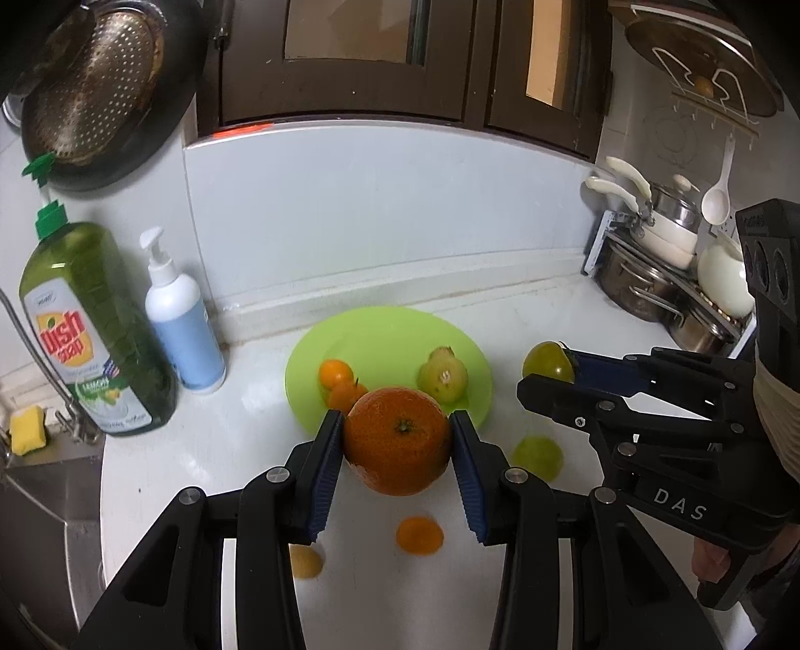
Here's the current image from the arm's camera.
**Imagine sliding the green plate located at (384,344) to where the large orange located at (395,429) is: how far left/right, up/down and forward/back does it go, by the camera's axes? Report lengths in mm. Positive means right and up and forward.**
(14, -24, -273)

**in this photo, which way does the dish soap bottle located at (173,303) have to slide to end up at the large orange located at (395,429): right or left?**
right

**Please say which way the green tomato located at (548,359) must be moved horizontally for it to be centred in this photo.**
left

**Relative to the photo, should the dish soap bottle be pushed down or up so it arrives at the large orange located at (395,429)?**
down

